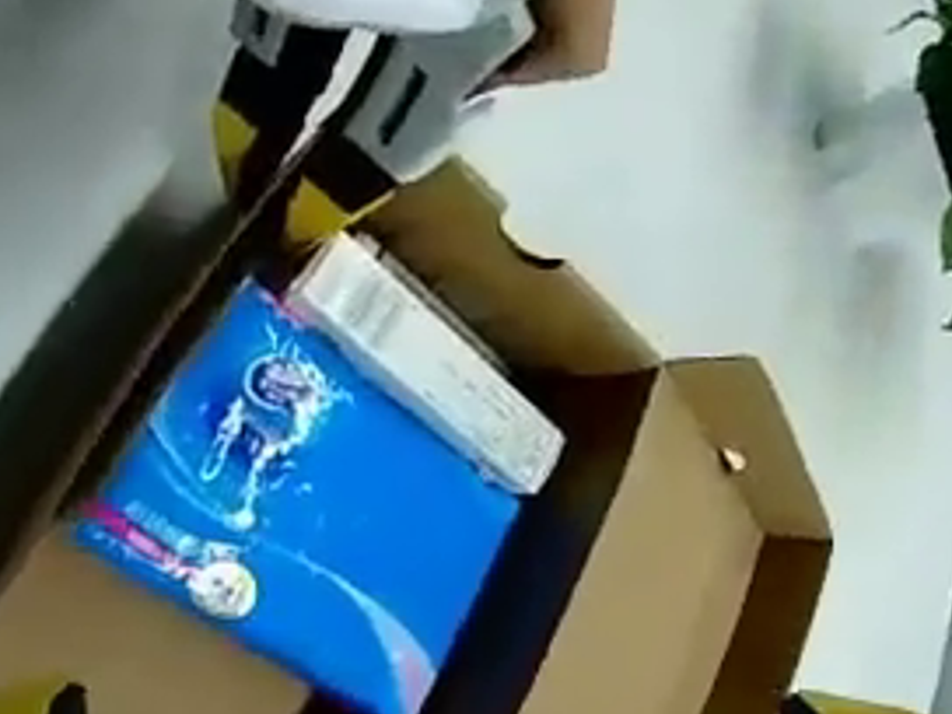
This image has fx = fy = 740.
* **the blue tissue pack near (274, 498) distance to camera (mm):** 220
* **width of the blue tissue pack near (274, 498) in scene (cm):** 9.3
